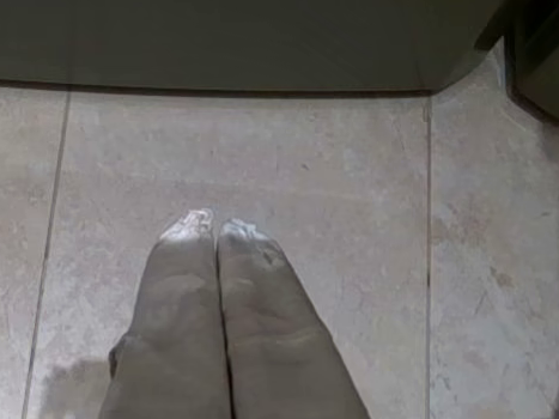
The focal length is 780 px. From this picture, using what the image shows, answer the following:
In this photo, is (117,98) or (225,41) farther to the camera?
(117,98)

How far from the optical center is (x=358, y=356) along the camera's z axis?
677mm

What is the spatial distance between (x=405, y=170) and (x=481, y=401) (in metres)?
0.211

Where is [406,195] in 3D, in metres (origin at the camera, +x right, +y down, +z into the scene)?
(0.108, -0.011, 0.736)

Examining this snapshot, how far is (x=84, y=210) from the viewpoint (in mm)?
678

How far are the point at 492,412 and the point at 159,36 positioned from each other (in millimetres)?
409

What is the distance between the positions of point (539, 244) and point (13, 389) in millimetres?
471

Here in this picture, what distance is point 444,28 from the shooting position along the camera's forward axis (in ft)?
2.140

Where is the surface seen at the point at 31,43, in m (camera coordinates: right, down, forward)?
(-0.201, -0.135, 0.631)

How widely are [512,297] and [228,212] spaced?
0.255 metres

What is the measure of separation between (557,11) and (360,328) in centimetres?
29.7

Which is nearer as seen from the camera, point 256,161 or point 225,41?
point 225,41

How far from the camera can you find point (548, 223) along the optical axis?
75.0cm

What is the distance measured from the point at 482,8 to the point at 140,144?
0.962 feet

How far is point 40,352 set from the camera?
0.629 metres

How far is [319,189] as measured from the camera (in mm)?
723

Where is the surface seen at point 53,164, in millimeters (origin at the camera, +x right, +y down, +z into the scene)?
(-201, -41, 687)

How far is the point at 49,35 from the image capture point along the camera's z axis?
0.622 m

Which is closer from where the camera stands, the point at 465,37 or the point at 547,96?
the point at 465,37

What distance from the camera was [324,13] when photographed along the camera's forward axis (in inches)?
24.40

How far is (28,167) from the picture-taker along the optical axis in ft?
2.239
